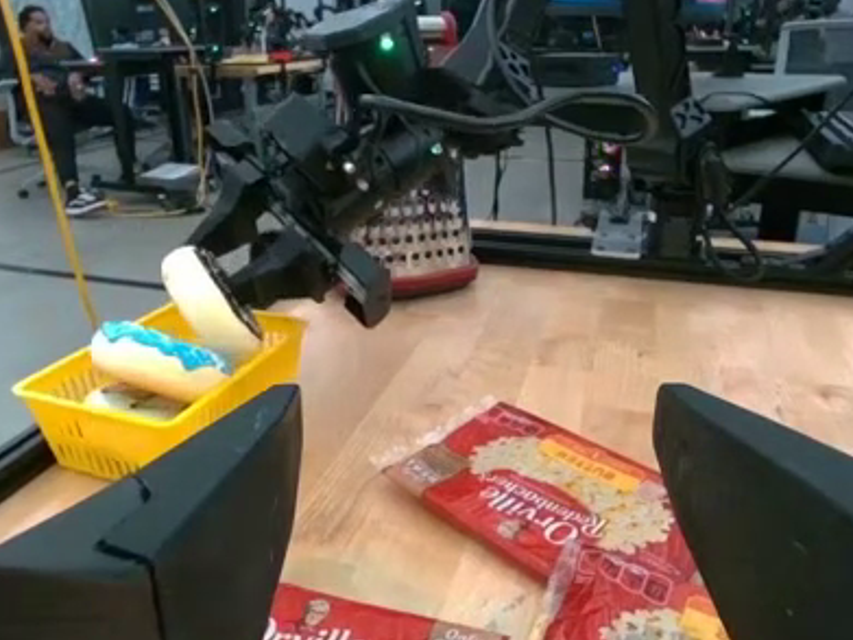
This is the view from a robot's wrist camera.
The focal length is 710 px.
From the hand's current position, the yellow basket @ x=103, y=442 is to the left.
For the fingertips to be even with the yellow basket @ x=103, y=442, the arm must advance 9.4 inches.
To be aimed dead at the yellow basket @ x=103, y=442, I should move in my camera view down.
